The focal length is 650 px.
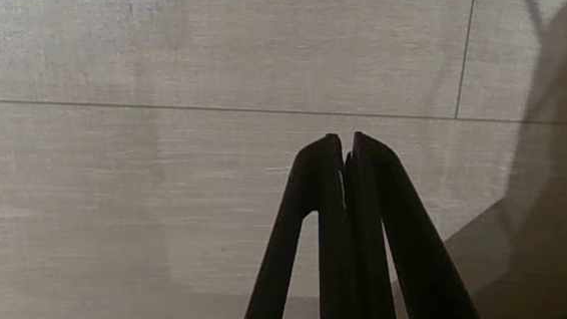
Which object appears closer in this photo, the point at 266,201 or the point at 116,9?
the point at 116,9

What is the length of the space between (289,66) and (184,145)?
9.1 cm

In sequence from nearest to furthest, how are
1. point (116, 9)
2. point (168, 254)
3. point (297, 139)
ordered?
point (116, 9)
point (297, 139)
point (168, 254)

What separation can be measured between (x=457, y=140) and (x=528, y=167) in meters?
0.055

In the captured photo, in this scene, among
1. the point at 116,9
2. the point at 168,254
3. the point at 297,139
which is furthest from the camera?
the point at 168,254

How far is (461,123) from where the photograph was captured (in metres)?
0.444

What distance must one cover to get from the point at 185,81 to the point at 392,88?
0.450 ft

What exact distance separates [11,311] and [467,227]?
358 mm

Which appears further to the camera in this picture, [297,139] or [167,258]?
[167,258]

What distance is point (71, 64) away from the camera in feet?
1.425

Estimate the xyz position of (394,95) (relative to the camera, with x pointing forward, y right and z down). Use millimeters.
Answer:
(438, 74, -43)

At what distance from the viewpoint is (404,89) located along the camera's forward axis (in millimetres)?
436

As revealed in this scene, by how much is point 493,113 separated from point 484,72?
0.098 feet

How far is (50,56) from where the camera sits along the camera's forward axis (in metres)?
0.432

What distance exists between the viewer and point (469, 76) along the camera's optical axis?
1.417 feet

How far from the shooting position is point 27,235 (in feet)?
1.588

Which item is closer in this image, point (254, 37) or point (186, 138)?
point (254, 37)

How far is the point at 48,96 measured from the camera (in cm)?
44.3

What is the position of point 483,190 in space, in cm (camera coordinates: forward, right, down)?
(46.2, 14.2, 2.1)

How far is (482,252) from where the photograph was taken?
0.481 metres

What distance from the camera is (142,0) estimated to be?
417 mm

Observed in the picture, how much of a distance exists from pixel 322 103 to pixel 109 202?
169mm

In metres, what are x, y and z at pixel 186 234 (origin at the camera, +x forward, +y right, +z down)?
(0.481, -0.071, 0.055)
